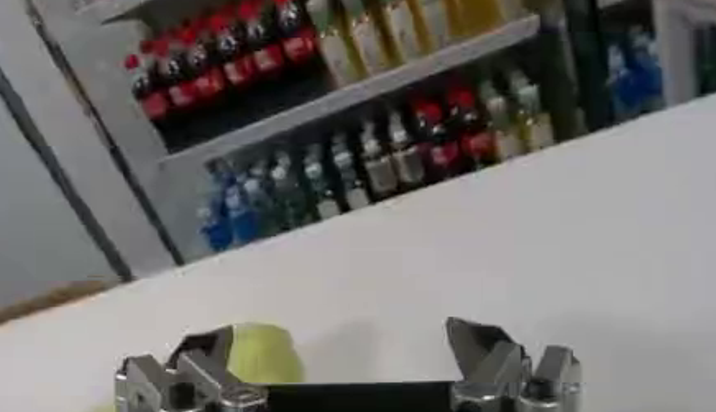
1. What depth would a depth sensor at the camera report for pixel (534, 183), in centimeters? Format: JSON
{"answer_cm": 44.2}
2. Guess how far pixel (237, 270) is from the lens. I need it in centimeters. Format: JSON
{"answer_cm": 50.3}
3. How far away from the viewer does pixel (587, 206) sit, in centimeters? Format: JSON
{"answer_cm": 39.0}
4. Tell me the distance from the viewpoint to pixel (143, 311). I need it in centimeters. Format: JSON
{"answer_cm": 50.0}
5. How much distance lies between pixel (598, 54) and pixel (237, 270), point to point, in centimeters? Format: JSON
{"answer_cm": 87.8}
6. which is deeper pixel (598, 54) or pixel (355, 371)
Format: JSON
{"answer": "pixel (598, 54)"}
